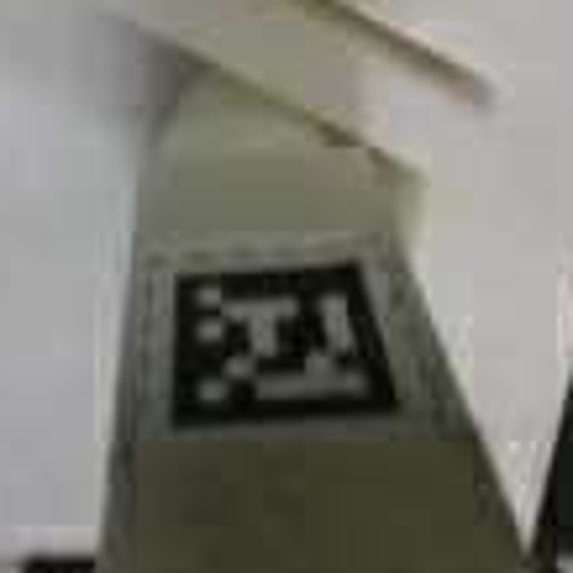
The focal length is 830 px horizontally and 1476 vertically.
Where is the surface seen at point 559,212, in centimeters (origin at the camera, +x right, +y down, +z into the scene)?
(3.8, -0.6, 11.9)

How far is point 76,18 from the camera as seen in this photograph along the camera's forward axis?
0.129 meters

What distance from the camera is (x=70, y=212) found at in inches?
5.32

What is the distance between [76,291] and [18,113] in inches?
0.77

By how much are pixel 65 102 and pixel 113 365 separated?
27mm

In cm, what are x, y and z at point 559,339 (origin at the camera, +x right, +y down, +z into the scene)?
(3.9, 0.4, 12.4)

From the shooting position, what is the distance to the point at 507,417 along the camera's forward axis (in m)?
0.125

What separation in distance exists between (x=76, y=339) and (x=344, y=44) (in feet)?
0.189

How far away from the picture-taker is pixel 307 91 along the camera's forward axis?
111mm

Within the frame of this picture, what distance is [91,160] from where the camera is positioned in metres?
0.134

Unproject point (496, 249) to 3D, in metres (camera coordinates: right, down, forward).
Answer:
(0.029, -0.003, 0.119)

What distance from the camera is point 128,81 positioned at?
0.433ft

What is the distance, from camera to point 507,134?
0.116 meters

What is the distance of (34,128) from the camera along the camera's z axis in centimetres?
13.1

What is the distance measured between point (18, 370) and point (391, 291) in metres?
0.081

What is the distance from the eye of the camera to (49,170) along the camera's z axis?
5.25 inches
